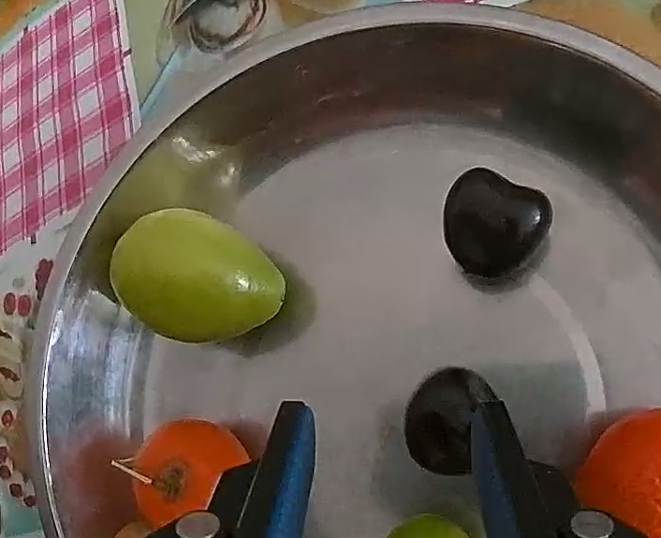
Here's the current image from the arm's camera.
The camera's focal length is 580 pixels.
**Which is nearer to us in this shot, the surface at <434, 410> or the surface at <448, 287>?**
Looks like the surface at <434, 410>.

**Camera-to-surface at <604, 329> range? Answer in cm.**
It's roughly 15.1 cm from the lens.

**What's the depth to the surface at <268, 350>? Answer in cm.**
I'd say 18.4 cm.

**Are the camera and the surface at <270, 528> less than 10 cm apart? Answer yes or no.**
yes

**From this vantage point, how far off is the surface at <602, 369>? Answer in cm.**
Estimated at 14.9 cm.

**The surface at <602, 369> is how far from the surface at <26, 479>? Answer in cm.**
Just about 22.3 cm.

